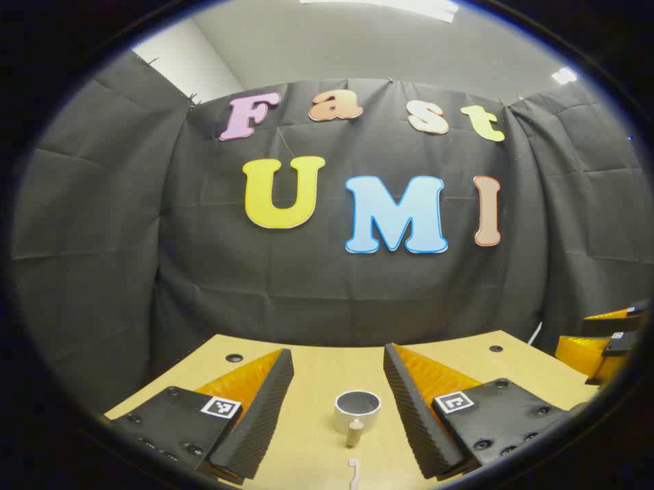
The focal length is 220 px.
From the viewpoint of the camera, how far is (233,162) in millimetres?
628

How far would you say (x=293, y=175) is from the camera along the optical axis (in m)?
0.610

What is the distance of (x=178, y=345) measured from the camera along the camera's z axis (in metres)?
0.618

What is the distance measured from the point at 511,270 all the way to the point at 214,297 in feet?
3.242

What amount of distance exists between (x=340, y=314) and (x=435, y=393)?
0.536 meters

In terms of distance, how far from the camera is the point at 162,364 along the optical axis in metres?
0.591

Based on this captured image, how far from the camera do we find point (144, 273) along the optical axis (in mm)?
591

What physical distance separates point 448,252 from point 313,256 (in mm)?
389

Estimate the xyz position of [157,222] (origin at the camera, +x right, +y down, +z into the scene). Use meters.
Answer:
(-0.652, -0.103, 0.651)

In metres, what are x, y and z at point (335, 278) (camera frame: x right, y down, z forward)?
(0.023, 0.104, 0.585)

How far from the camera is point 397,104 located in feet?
1.920

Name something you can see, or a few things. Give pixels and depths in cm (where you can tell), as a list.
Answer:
- pale toothbrush [354, 471]
- desk [315, 371]: 41.3 cm
- cup [357, 410]

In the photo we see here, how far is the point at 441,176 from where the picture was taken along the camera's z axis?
22.17 inches

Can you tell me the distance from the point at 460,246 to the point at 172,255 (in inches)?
36.89

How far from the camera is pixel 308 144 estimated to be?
60.5 cm
